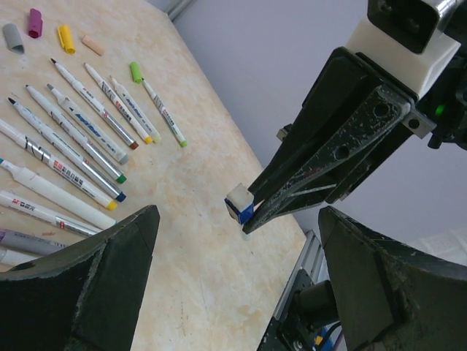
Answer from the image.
side shift to align with the white pen at column 75, row 83 (inches)	left: 7.5
the white pen at column 75, row 83 depth along approach from the jaw tips (inches)	8.3
end effector tip to the yellow cap at column 66, row 36 distance (inches)	14.1
lateral correction for the white-barrelled pen at column 103, row 84	left
forward end effector travel left to the white-barrelled pen at column 103, row 84 (inches)	9.7
